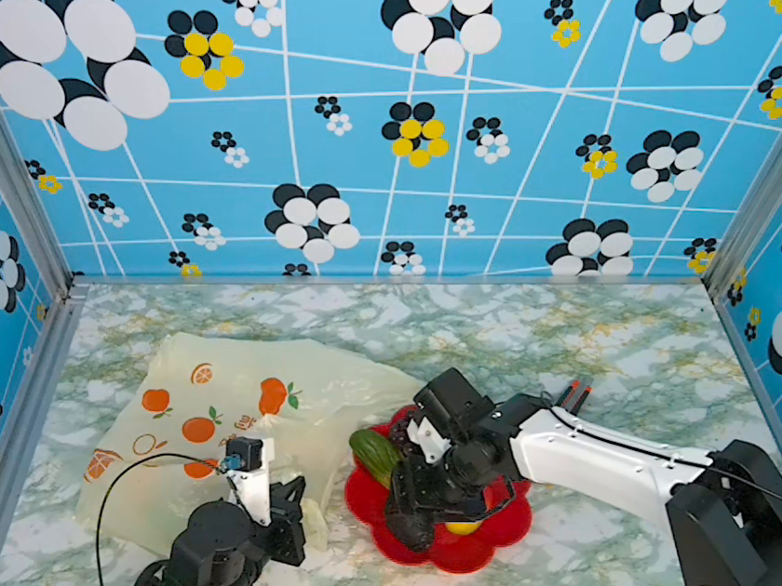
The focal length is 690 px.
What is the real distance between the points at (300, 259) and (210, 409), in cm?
37.6
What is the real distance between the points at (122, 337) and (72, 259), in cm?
20.8
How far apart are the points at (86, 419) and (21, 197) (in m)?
0.373
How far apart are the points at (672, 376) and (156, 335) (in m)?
0.845
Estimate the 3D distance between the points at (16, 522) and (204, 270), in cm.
52.3
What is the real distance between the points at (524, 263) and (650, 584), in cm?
59.0
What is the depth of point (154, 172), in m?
1.106
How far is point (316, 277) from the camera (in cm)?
127.6
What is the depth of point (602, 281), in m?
1.262
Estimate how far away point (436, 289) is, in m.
1.225
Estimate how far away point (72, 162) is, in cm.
108.7
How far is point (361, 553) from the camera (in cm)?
91.5
